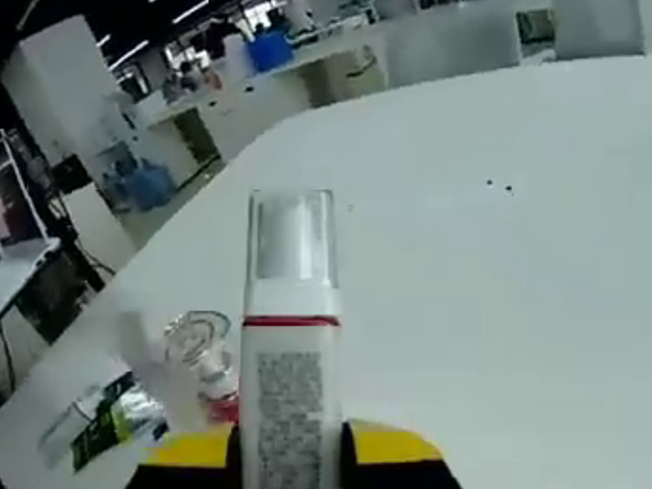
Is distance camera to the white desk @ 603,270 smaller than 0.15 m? No
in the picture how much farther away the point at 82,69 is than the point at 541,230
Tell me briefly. 3.28 m farther.
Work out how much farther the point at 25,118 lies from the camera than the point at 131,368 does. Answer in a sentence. The point at 25,118 is farther by 3.32 m.
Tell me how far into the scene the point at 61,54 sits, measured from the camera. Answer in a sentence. It's about 3.48 m away.
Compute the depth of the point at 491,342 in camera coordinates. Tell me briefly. 0.30 m, roughly.
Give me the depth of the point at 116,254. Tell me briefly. 2.12 m.
